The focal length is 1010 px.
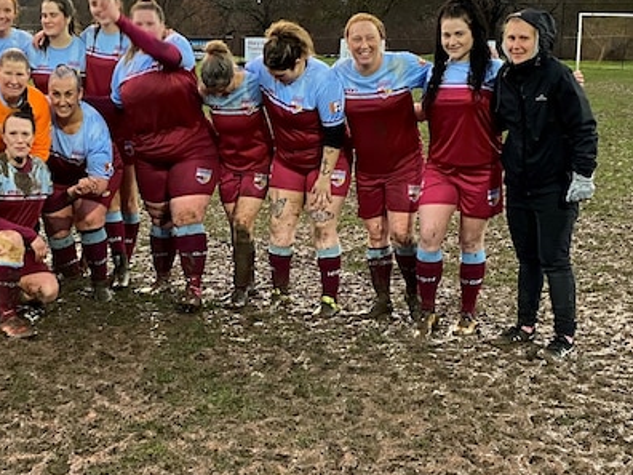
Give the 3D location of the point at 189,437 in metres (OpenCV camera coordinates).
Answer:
(-0.55, 0.86, 4.33)

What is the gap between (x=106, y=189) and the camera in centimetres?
596

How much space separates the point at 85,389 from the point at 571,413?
228 centimetres

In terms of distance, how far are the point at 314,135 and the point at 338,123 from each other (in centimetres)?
21

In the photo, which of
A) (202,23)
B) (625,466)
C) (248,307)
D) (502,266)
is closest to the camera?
(625,466)

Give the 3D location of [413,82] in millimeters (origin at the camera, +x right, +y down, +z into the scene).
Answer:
(534, -869, 5726)

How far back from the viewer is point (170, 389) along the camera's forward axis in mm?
4896

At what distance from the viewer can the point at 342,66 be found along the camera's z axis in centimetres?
591

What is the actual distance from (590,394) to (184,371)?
2.00 metres

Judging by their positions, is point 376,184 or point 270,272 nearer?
point 376,184

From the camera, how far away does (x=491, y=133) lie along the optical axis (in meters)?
5.57

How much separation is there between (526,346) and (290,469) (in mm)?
2119

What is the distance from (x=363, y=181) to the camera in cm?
601

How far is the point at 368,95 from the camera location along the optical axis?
5.75m

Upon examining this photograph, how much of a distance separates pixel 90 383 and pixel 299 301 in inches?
78.8

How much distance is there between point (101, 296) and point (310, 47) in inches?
81.6

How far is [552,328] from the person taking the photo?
6.19 meters

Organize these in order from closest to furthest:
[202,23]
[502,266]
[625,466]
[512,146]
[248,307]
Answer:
[625,466]
[512,146]
[248,307]
[502,266]
[202,23]

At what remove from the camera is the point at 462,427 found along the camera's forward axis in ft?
15.0

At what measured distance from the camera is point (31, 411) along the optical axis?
4533mm

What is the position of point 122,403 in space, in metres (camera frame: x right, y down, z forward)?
(-0.91, 0.78, 4.67)

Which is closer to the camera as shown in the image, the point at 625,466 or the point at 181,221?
the point at 625,466

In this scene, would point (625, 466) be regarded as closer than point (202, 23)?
Yes
